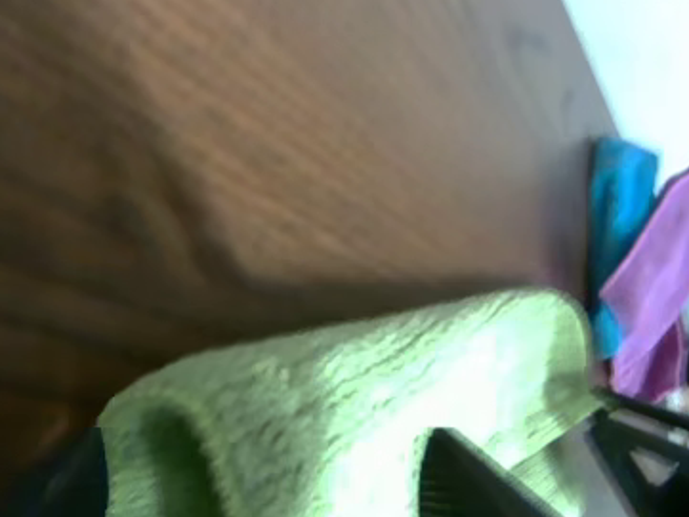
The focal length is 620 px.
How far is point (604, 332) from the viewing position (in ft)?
1.713

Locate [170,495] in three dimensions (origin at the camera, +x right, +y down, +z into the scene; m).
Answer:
(-0.031, 0.042, 0.107)

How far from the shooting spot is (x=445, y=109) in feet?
0.892

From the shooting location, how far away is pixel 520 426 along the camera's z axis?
0.287 m

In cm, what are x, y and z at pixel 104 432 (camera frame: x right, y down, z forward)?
(-3.8, 2.7, 9.4)

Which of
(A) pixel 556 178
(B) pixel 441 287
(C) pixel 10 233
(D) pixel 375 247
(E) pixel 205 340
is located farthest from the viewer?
(A) pixel 556 178

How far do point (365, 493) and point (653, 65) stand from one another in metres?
0.642

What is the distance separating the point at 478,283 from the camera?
30.0 cm

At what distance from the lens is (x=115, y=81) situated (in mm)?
116

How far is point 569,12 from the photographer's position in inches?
20.77

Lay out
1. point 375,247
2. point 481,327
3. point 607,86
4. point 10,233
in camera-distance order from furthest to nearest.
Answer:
point 607,86 → point 481,327 → point 375,247 → point 10,233

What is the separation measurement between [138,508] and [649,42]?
644mm

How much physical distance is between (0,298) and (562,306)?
0.299 metres

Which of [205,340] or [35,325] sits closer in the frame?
[35,325]

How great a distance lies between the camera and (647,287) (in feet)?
1.750

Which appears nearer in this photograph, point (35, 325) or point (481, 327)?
point (35, 325)

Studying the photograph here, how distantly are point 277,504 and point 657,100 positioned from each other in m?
0.744

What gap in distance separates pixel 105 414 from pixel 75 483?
0.073 ft

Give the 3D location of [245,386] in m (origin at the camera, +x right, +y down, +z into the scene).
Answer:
(-0.018, 0.022, 0.107)

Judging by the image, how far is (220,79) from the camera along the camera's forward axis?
14.4cm

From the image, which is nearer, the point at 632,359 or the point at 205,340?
the point at 205,340

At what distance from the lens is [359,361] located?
0.146m

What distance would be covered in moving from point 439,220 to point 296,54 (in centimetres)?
11.0
